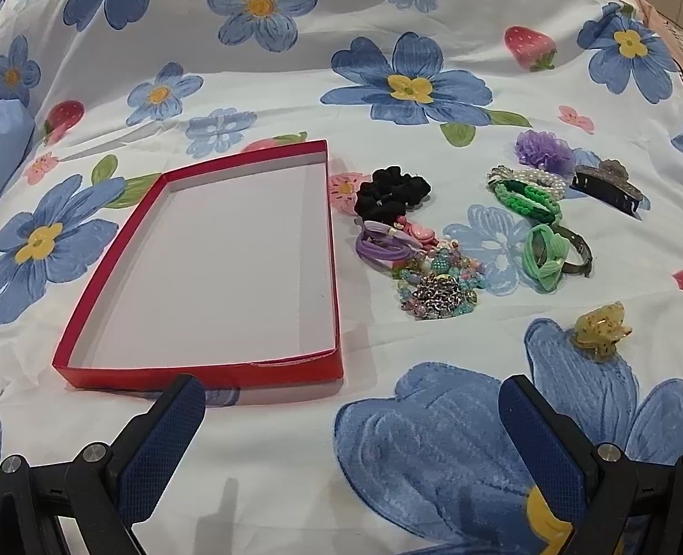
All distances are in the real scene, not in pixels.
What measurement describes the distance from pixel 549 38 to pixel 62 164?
0.927 m

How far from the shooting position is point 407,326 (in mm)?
222

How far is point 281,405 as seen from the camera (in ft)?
0.577

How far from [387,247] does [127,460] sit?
23.3cm

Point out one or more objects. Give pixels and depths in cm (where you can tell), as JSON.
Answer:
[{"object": "black scrunchie", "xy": [391, 193], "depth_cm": 31.6}, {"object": "dark bangle", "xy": [585, 253]}, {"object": "empty red-rimmed box", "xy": [197, 369]}, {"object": "purple pom", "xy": [545, 147], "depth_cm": 35.9}]

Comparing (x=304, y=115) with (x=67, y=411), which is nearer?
(x=67, y=411)

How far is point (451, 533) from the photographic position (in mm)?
124

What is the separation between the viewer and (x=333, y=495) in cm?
13.9

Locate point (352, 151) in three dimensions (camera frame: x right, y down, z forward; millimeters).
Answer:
(12, -148, 394)

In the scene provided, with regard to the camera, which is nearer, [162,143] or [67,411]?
[67,411]

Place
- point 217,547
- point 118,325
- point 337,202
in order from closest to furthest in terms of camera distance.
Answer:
point 217,547 → point 118,325 → point 337,202

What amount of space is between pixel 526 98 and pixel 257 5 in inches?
19.36

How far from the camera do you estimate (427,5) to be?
1.567ft

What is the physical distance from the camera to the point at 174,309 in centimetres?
25.2

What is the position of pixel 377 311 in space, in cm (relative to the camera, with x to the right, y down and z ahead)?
(2.5, 2.3, 23.8)

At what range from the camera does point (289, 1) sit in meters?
0.449

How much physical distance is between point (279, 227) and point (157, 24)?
47.6 centimetres

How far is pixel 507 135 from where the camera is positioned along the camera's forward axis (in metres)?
0.419
